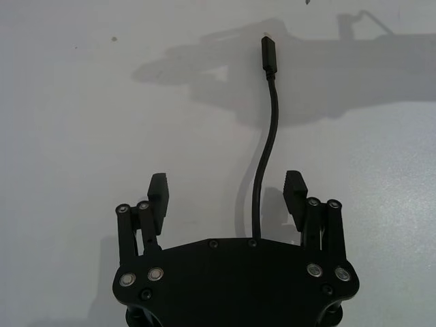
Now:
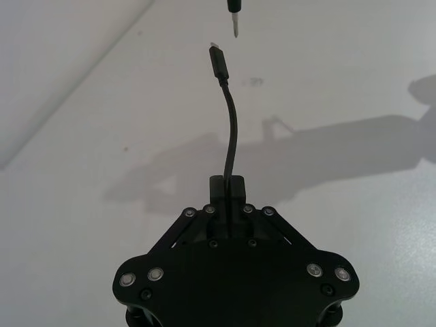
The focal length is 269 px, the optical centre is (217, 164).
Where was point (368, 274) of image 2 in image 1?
[431, 232]
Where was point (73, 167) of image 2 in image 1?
[47, 51]
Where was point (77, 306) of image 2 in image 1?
[49, 224]
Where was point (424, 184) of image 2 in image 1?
out of view
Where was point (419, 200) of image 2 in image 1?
out of view
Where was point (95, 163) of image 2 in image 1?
[78, 50]
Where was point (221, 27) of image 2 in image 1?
out of view
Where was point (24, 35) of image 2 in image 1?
out of view
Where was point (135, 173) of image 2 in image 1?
[132, 69]
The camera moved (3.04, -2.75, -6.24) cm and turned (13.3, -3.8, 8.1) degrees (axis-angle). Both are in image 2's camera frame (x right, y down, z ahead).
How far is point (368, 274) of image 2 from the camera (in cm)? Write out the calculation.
Match in image 1: (431, 232)
Lens distortion: small
Corrected for the turn = (431, 232) rotated by (-13.3, 3.8, -8.1) degrees = (495, 272)
Parallax in x = 495 - 368 = 127 px
Pixels from centre = 495 - 217 = 278 px
Depth = (focal length × move right - pixels from centre × move ahead) / parallax = (269 × 3.04 - 278 × (-6.24)) / 127 = (817.76 - (-1734.72)) / 127 = 2552.48 / 127 = 20.1 cm
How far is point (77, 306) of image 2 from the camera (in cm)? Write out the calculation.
Match in image 1: (49, 224)
Lens distortion: small
Corrected for the turn = (49, 224) rotated by (-13.3, 3.8, -8.1) degrees = (74, 314)
Parallax in y = 314 - 306 = 8 px, too small to triangulate
Depth ≈ 24.5 cm
